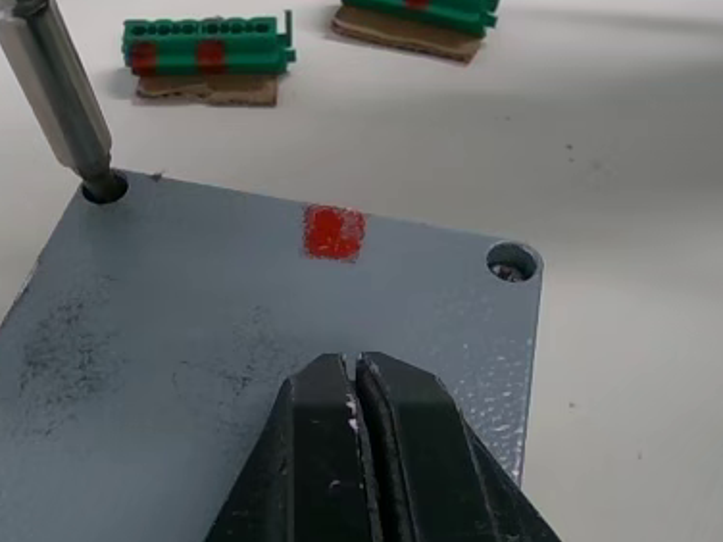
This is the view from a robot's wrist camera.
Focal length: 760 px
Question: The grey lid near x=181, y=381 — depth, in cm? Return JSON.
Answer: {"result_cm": 10.1}

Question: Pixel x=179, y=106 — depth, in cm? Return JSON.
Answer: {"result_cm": 22.0}

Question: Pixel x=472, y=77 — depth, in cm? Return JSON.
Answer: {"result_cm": 23.6}

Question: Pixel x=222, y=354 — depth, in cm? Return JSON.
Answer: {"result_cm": 10.5}

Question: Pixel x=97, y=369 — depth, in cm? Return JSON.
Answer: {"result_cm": 10.1}

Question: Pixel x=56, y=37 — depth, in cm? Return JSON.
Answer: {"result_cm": 11.1}

